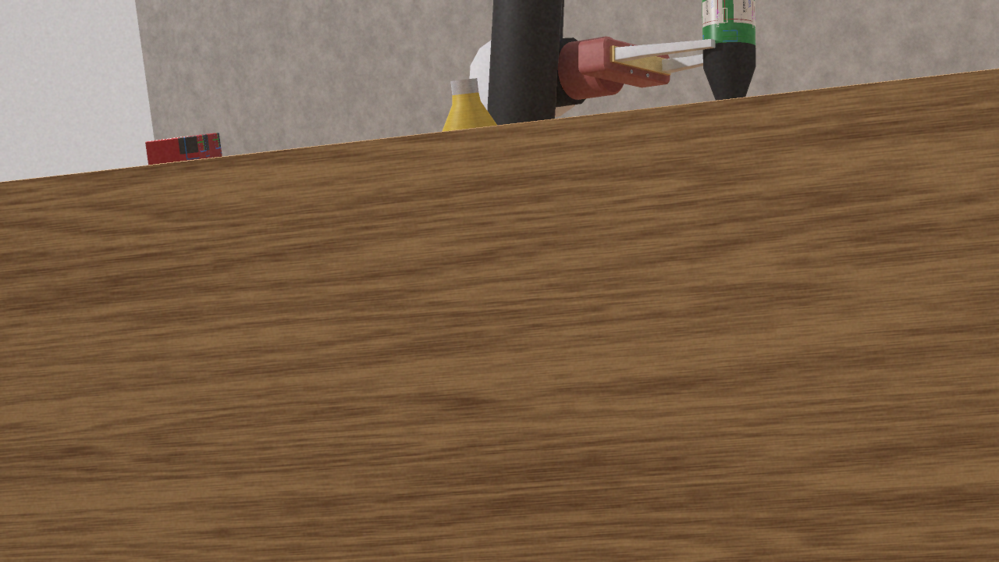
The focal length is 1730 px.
Figure out the depth difference between the point at <568, 25> and the closer bottle located at <730, 46>
Measure in centimetres.
361
Check: the point at <707, 413> nearer than 250 centimeters to camera? Reply YES or NO.
YES
Quick one: the point at <879, 473> or the point at <480, 107>, which is farther out from the camera?
point at <480, 107>
